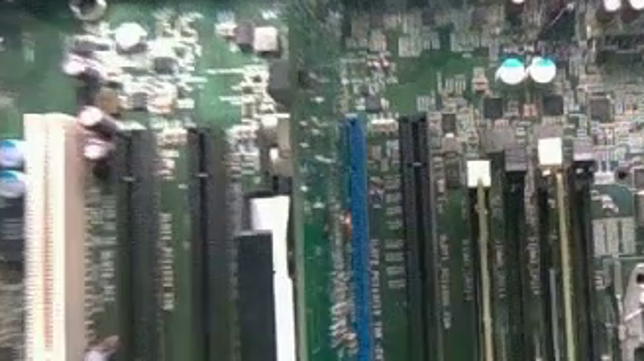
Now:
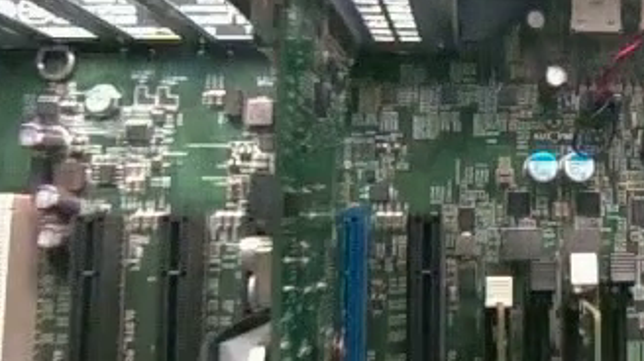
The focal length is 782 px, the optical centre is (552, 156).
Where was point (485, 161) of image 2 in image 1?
[463, 73]
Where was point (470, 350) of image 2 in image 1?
[458, 234]
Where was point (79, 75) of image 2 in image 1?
[109, 17]
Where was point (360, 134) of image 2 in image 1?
[353, 54]
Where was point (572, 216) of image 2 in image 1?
[539, 116]
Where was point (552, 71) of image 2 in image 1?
out of view
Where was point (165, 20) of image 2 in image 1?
out of view
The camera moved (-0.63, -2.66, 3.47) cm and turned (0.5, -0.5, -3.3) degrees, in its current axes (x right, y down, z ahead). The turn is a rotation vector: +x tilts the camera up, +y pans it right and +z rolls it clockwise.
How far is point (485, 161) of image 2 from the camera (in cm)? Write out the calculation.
In image 1: (463, 73)
Lens distortion: small
With the camera's turn undone = (463, 73) rotated by (-0.5, 0.5, 3.3) degrees = (475, 75)
Disparity in y = 75 - 161 = -86 px
Pixels from centre = 75 - 156 = -81 px
Depth = (focal length × move down - pixels from centre × move ahead) / disparity = (782 × (-2.66) - (-81) × 3.47) / (-86) = (-2080.12 - (-281.07)) / (-86) = -1799.05 / (-86) = 20.9 cm
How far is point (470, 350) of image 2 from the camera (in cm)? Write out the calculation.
In image 1: (458, 234)
Lens distortion: small
With the camera's turn undone = (458, 234) rotated by (-0.5, 0.5, 3.3) degrees = (460, 235)
Disparity in y = 235 - 350 = -115 px
Pixels from centre = 235 - 156 = 79 px
Depth = (focal length × move down - pixels from centre × move ahead) / disparity = (782 × (-2.66) - 79 × 3.47) / (-115) = (-2080.12 - 274.13) / (-115) = -2354.25 / (-115) = 20.5 cm
